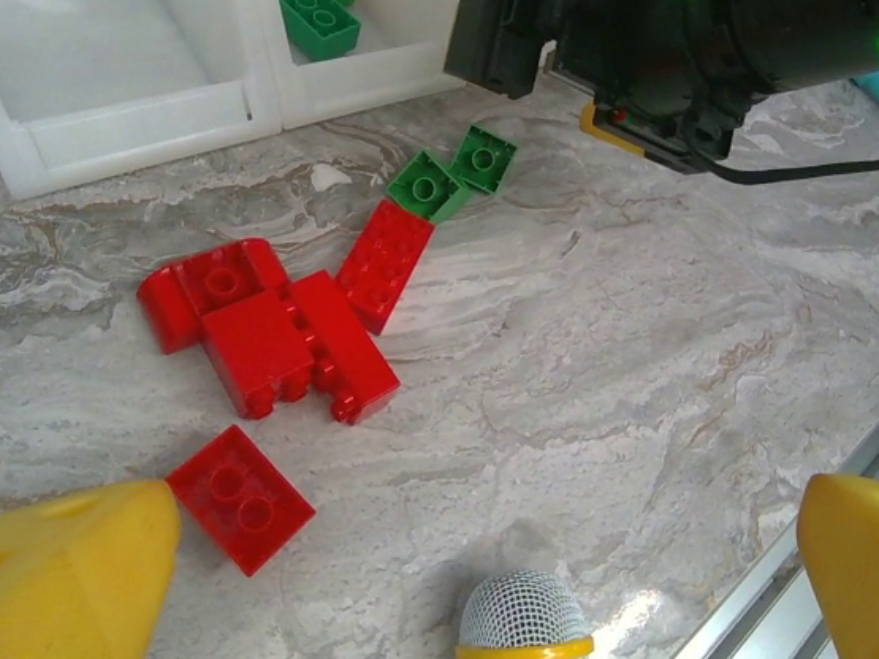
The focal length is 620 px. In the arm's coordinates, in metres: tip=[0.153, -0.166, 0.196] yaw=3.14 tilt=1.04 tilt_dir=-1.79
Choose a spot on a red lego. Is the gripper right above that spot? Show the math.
Red lego: pixel (353, 373)
Spot straight below the gripper: (325, 608)
Gap right in the image ≈ -0.003 m
Gap up in the image ≈ 0.087 m
Image right, in the arm's axes = (cos(yaw), sin(yaw)) = (cos(3.14), sin(3.14)) = (-1.000, 0.002)
Image up, in the arm's axes = (-sin(yaw), cos(yaw)) = (-0.002, -1.000)
Move = gap right × image right + gap up × image up = -0.003 × (-1.000, 0.002) + 0.087 × (-0.002, -1.000) = (0.003, -0.087) m
New position = tip + move = (0.153, -0.166) + (0.003, -0.087) = (0.156, -0.253) m
Length of the move = √(0.003² + (-0.087)²) = 0.087 m
Lined up (within 0.02 m)? 0.087 ≥ 0.02, so no
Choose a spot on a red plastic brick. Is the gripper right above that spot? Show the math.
Red plastic brick: pixel (232, 488)
Spot straight below the gripper: (325, 608)
Gap right in the image ≈ -0.043 m
Gap up in the image ≈ 0.038 m
Image right, in the arm's axes = (cos(yaw), sin(yaw)) = (cos(3.14), sin(3.14)) = (-1.000, 0.002)
Image up, in the arm's axes = (-sin(yaw), cos(yaw)) = (-0.002, -1.000)
Move = gap right × image right + gap up × image up = -0.043 × (-1.000, 0.002) + 0.038 × (-0.002, -1.000) = (0.043, -0.038) m
New position = tip + move = (0.153, -0.166) + (0.043, -0.038) = (0.196, -0.204) m
Length of the move = √(0.043² + (-0.038)²) = 0.057 m
Lined up (within 0.02 m)? 0.057 ≥ 0.02, so no
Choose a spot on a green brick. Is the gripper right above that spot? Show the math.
Green brick: pixel (425, 187)
Spot straight below the gripper: (325, 608)
Gap right in the image ≈ 0.025 m
Gap up in the image ≈ 0.204 m
Image right, in the arm's axes = (cos(yaw), sin(yaw)) = (cos(3.14), sin(3.14)) = (-1.000, 0.002)
Image up, in the arm's axes = (-sin(yaw), cos(yaw)) = (-0.002, -1.000)
Move = gap right × image right + gap up × image up = 0.025 × (-1.000, 0.002) + 0.204 × (-0.002, -1.000) = (-0.025, -0.204) m
New position = tip + move = (0.153, -0.166) + (-0.025, -0.204) = (0.128, -0.370) m
Length of the move = √((-0.025)² + (-0.204)²) = 0.206 m
Lined up (within 0.02 m)? 0.206 ≥ 0.02, so no
